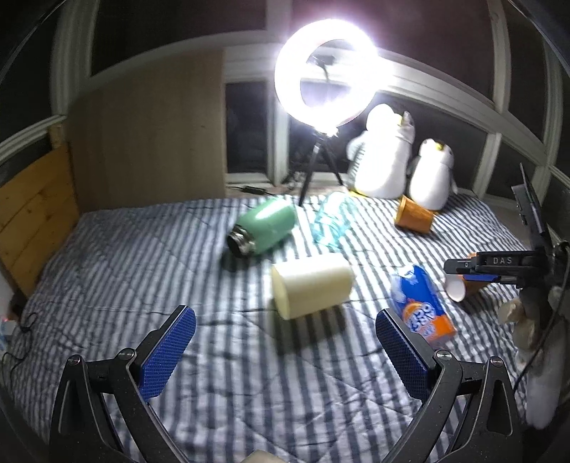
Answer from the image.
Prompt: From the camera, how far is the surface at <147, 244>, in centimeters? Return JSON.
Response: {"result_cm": 40.6}

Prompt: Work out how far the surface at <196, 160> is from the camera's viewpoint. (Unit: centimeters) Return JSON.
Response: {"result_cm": 49.3}

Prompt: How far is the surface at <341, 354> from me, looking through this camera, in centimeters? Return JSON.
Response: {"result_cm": 24.8}

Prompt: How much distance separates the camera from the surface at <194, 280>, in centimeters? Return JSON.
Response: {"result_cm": 33.8}

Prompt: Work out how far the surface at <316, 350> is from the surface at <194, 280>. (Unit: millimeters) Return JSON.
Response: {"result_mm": 220}

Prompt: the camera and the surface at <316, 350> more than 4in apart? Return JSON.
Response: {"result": true}

